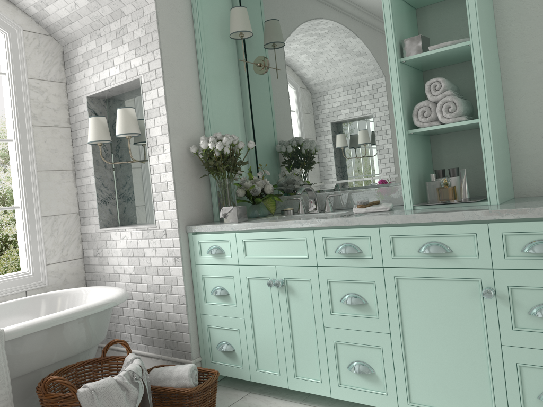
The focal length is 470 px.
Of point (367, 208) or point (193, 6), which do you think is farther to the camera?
point (193, 6)

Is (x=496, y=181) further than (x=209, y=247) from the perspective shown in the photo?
No

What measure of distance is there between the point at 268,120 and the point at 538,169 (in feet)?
6.36

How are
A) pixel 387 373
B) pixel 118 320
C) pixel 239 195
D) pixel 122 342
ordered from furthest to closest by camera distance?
1. pixel 118 320
2. pixel 239 195
3. pixel 122 342
4. pixel 387 373

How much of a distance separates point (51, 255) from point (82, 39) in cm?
177

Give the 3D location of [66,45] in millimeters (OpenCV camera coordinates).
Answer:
(-1736, -1169, 3979)

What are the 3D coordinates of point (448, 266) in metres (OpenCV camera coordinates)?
(0.86, 0.40, 2.28)

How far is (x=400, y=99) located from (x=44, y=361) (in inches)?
98.3

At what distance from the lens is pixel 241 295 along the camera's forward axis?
3.07 metres

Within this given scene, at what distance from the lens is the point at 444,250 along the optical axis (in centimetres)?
226

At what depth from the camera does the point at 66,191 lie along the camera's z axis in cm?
393

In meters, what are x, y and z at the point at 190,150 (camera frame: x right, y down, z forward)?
(-0.60, -0.24, 3.44)

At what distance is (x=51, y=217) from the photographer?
3.80m

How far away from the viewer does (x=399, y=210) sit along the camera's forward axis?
2740 mm

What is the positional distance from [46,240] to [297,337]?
2.21 m

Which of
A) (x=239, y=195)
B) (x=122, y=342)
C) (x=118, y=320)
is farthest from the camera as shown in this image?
(x=118, y=320)

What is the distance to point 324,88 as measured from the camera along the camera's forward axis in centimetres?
344

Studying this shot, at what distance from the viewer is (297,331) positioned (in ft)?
9.29

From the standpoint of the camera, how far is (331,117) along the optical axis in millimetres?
3421

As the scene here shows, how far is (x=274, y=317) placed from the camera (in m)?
2.92

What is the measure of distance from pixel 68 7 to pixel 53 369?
2.60 meters

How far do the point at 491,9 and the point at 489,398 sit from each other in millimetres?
2086

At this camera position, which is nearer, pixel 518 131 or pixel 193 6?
pixel 518 131
